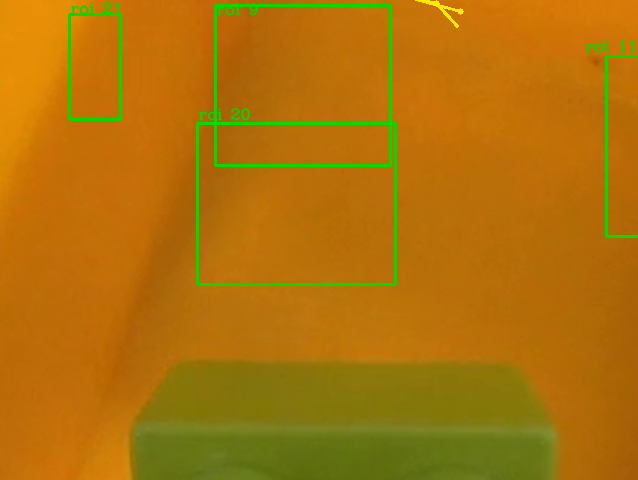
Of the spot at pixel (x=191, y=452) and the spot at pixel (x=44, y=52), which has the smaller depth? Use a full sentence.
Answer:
Looking at the spot at pixel (x=191, y=452) and the spot at pixel (x=44, y=52), the camera sits closer to the spot at pixel (x=191, y=452).
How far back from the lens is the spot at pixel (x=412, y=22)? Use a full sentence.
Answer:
The z-distance from the camera to the spot at pixel (x=412, y=22) is 17.4 centimeters.
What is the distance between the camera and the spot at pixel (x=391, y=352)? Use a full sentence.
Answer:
Looking through the camera, the spot at pixel (x=391, y=352) is about 16.3 centimeters away.
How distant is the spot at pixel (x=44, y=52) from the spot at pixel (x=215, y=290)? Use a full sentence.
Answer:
The spot at pixel (x=44, y=52) lies at a distance from the spot at pixel (x=215, y=290) of about 7.6 centimeters.
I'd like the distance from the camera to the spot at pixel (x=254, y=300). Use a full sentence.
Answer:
The spot at pixel (x=254, y=300) lies at roughly 16.4 centimeters from the camera.
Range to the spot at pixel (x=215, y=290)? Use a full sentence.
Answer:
The camera sees the spot at pixel (x=215, y=290) at a depth of 16.4 centimeters.
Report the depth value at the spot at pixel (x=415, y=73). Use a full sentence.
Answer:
In this image, the depth of the spot at pixel (x=415, y=73) is roughly 17.3 centimeters.
